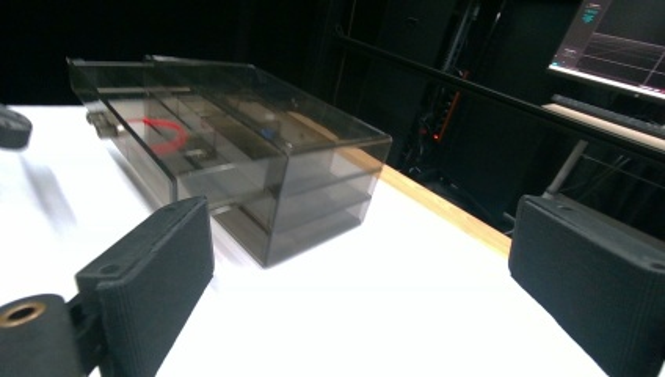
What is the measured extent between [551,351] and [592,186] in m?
1.569

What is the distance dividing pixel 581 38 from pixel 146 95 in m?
1.518

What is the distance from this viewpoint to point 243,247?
0.959 ft

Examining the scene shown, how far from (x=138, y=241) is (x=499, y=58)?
6.490 feet

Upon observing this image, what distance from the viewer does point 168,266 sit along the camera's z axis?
7.1 cm

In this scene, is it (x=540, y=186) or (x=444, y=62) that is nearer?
(x=540, y=186)

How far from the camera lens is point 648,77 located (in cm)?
119.1

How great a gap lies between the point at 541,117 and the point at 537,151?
770 millimetres

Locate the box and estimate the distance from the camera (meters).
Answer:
(236,148), 0.268 meters

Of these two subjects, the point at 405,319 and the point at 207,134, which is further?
the point at 207,134

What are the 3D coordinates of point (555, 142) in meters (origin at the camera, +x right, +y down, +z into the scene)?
(1.037, -0.214, 1.567)

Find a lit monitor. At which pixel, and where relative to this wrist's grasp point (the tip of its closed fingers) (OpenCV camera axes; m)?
(620,40), offset (1.017, -0.534, 1.093)

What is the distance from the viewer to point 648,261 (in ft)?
0.208

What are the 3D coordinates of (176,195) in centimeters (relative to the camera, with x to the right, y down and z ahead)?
(-8.8, 0.4, 19.3)

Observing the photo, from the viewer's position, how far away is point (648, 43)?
1.168 meters

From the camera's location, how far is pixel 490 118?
178.5 cm

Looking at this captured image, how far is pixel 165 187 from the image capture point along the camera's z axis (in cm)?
19.7

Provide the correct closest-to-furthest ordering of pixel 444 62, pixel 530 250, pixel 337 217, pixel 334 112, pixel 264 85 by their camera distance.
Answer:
pixel 530 250
pixel 337 217
pixel 334 112
pixel 264 85
pixel 444 62

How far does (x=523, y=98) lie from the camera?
5.236 ft
